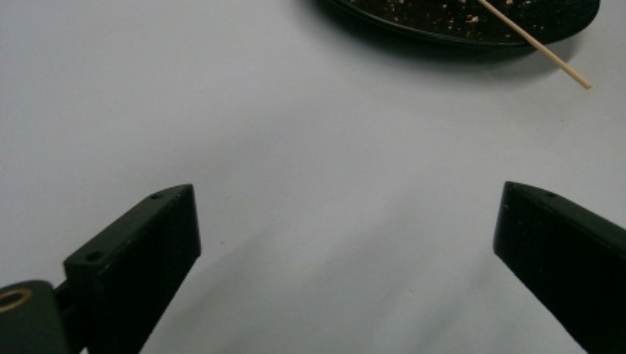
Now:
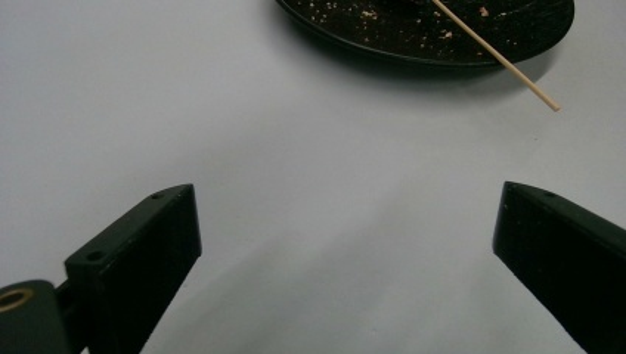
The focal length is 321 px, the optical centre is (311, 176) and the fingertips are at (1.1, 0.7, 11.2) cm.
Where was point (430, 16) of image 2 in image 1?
[455, 2]
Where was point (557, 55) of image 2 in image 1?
[581, 43]
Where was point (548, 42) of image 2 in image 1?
[575, 27]
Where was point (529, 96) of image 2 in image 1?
[558, 78]
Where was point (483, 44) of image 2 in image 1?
[513, 27]
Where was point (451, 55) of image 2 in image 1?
[479, 36]
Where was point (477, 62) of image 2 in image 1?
[507, 43]
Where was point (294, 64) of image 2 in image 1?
[322, 42]
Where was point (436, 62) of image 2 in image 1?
[467, 41]
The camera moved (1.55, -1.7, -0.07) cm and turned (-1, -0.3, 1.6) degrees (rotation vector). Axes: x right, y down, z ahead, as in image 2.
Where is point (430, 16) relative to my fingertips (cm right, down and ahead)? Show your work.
In image 1: (455, 2)
Lens distortion: small
Corrected for the turn = (455, 2) rotated by (1, 0.3, -1.6) degrees = (453, -10)
Shift in y = -10 - 16 = -26 px
Pixels from centre = -10 - 176 = -186 px
Depth = (focal length · move down - pixels from centre · move ahead) / shift = (321 · (-1.7) - (-186) · (-0.07)) / (-26) = (-545.7 - 13.02) / (-26) = -558.72 / (-26) = 21.5 cm
Right of the camera = (x - centre x) · depth / focal length = (430 - 311) · 21.5 / 321 = 8.0 cm
Down from the camera = (y - centre y) · depth / focal length = (16 - 176) · 21.5 / 321 = -10.7 cm
From the fingertips = (right, down, depth) - fingertips = (8.0, -10.7, 21.5) - (1.1, 0.7, 11.2) = (6.9, -11.4, 10.3) cm
Between the fingers? no
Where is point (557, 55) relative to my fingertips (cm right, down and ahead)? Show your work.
In image 1: (581, 43)
Lens distortion: small
Corrected for the turn = (581, 43) rotated by (1, 0.3, -1.6) degrees = (582, 28)
Shift in y = 28 - 55 = -27 px
Pixels from centre = 28 - 176 = -148 px
Depth = (focal length · move down - pixels from centre · move ahead) / shift = (321 · (-1.7) - (-148) · (-0.07)) / (-27) = (-545.7 - 10.36) / (-27) = -556.06 / (-27) = 20.6 cm
Right of the camera ≈ 16.0 cm
Down from the camera ≈ -7.9 cm
From the fingertips = (right, down, depth) - fingertips = (16.0, -7.9, 20.6) - (1.1, 0.7, 11.2) = (14.9, -8.6, 9.4) cm
Between the fingers? no
